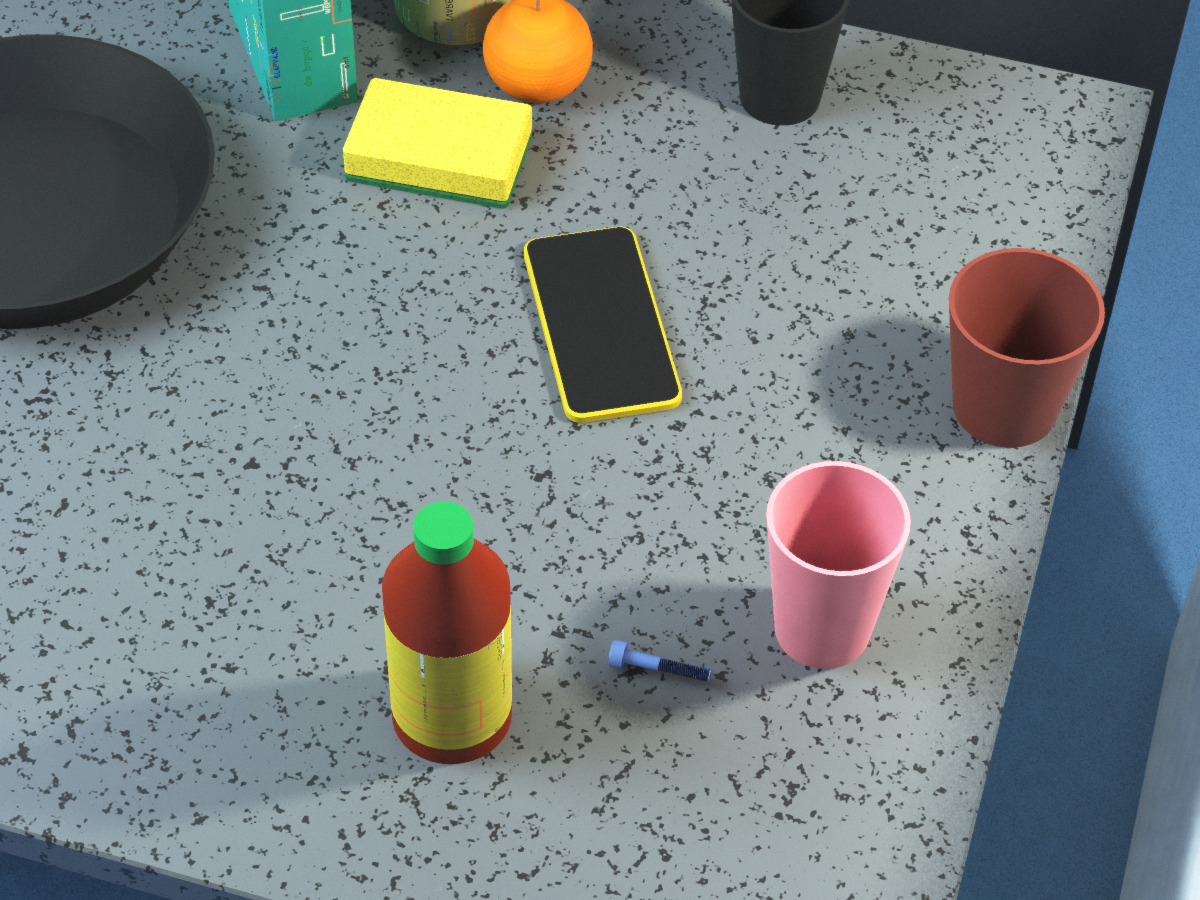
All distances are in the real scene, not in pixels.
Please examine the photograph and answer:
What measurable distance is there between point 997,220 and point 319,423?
45.8 centimetres

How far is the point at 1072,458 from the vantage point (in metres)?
2.387

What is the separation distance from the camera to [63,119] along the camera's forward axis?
5.757ft

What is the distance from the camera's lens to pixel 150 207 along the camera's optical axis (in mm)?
1707

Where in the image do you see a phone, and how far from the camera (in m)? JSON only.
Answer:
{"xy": [601, 325], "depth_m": 1.645}

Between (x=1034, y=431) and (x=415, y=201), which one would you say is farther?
(x=415, y=201)

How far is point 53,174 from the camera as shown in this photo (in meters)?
1.723

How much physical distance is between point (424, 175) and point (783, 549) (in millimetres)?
422

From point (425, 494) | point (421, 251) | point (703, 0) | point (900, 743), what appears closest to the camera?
point (900, 743)

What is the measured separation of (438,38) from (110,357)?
33.5 centimetres

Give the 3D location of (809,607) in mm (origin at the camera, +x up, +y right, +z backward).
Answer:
(-85, 113, -1446)

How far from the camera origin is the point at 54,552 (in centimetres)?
154.1

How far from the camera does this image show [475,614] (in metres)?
1.363

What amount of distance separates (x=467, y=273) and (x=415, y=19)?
8.52 inches

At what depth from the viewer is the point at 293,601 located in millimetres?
1522

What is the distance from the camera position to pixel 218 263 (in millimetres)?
1683

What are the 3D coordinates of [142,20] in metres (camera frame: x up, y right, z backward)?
(0.292, -0.311, -1.821)

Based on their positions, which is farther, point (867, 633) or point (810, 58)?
point (810, 58)
